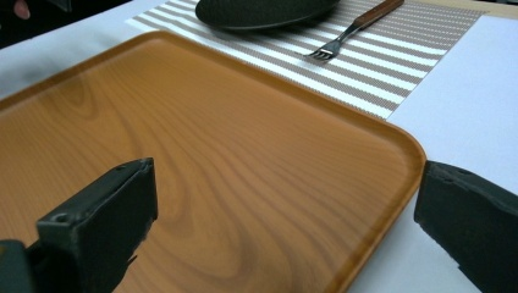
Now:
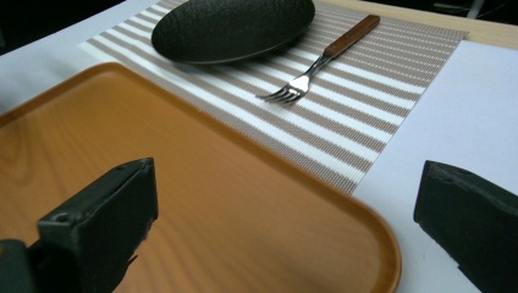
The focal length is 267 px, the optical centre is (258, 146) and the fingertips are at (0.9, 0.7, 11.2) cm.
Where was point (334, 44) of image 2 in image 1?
[363, 16]
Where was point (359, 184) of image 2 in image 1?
[388, 119]
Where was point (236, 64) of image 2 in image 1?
[272, 33]
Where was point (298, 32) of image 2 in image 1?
[330, 5]
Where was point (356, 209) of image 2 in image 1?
[386, 131]
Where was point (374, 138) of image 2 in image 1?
[400, 87]
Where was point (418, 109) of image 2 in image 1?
[440, 67]
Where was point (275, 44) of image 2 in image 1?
[309, 14]
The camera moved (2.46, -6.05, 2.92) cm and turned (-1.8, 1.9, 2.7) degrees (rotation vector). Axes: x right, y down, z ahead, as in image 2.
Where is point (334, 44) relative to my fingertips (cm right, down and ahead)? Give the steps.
Same point in image 1: (363, 16)
Lens distortion: small
Without the rotation = (363, 16) rotated by (1.8, -1.9, -2.7) degrees = (348, 2)
Disparity in y = 2 - 44 = -42 px
Pixels from centre = 2 - 146 = -144 px
Depth = (focal length * move down - pixels from centre * move ahead) / disparity = (267 * (-6.05) - (-144) * 2.92) / (-42) = (-1615.35 - (-420.48)) / (-42) = -1194.87 / (-42) = 28.4 cm
Right of the camera = (x - centre x) * depth / focal length = (334 - 258) * 28.4 / 267 = 8.1 cm
Down from the camera = (y - centre y) * depth / focal length = (44 - 146) * 28.4 / 267 = -10.8 cm
Offset = (right, down, depth) - fingertips = (8.1, -10.8, 28.4) - (0.9, 0.7, 11.2) = (7.2, -11.5, 17.2) cm
Would the fingertips close on that exact spot? no
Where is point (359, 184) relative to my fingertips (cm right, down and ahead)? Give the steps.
Same point in image 1: (388, 119)
Lens distortion: small
Without the rotation = (388, 119) rotated by (1.8, -1.9, -2.7) degrees = (376, 105)
Disparity in y = 105 - 184 = -79 px
Pixels from centre = 105 - 146 = -41 px
Depth = (focal length * move down - pixels from centre * move ahead) / disparity = (267 * (-6.05) - (-41) * 2.92) / (-79) = (-1615.35 - (-119.72)) / (-79) = -1495.63 / (-79) = 18.9 cm
Right of the camera = (x - centre x) * depth / focal length = (359 - 258) * 18.9 / 267 = 7.1 cm
Down from the camera = (y - centre y) * depth / focal length = (184 - 146) * 18.9 / 267 = 2.7 cm
Offset = (right, down, depth) - fingertips = (7.1, 2.7, 18.9) - (0.9, 0.7, 11.2) = (6.2, 2.0, 7.7) cm
Would the fingertips close on that exact spot? no
